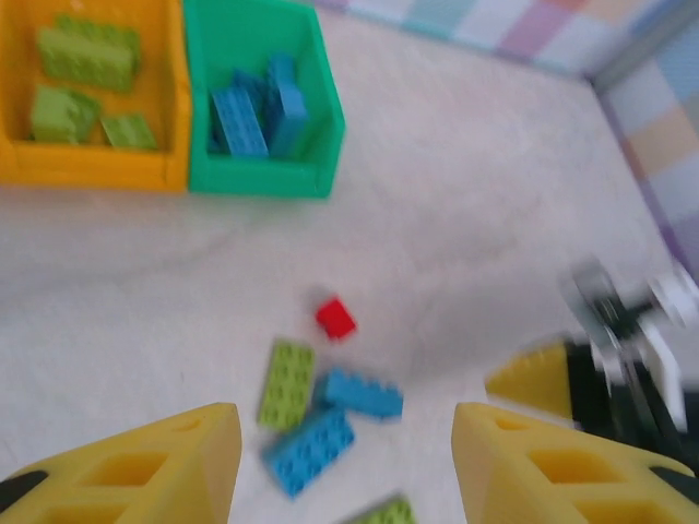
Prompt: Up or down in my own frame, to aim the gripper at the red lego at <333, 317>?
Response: down

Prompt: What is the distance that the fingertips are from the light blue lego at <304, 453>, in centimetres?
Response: 22.2 cm

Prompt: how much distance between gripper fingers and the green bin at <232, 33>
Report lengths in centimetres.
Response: 40.7 cm

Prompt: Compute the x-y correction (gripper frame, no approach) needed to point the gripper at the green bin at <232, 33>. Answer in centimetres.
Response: left: 10.3 cm, up: 9.1 cm

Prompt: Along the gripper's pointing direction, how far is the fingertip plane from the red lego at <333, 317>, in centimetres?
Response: 21.7 cm

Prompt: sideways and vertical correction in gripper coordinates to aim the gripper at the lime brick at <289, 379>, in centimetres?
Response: left: 4.0 cm, down: 14.8 cm

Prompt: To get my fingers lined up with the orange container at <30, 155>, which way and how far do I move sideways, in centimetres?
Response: left: 20.5 cm

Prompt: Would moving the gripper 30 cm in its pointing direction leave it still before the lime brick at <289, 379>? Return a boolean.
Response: false

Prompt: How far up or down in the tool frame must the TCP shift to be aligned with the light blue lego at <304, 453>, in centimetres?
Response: down: 17.2 cm

